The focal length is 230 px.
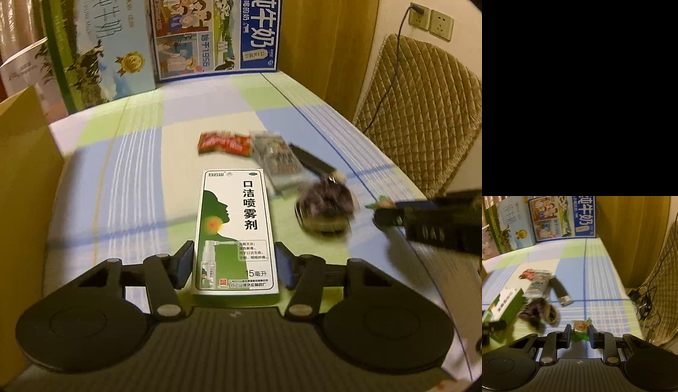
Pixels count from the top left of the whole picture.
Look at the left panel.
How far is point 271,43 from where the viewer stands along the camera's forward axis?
0.427m

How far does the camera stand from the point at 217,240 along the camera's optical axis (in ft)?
0.495

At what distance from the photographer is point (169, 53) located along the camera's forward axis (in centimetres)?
39.7

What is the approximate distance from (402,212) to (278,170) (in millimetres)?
125

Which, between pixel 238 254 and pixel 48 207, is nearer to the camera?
pixel 238 254

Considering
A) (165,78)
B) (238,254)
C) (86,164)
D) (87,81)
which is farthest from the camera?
(165,78)

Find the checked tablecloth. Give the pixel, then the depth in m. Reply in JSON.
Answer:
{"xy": [136, 156], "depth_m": 0.265}

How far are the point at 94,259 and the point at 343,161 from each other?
0.302 metres

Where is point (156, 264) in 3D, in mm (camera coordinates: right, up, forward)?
(-35, -33, 92)

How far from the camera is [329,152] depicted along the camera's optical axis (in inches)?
10.82

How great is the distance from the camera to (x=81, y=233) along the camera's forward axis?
7.36 inches

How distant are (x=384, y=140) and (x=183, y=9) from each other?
2.348 ft

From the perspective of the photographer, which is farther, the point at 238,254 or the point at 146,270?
the point at 238,254

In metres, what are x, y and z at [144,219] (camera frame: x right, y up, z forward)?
(-0.087, -0.027, 0.203)

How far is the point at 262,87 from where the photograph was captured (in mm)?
414

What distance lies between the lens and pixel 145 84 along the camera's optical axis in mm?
397

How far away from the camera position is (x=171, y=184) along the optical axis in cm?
23.4

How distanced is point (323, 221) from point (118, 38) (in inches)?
17.41
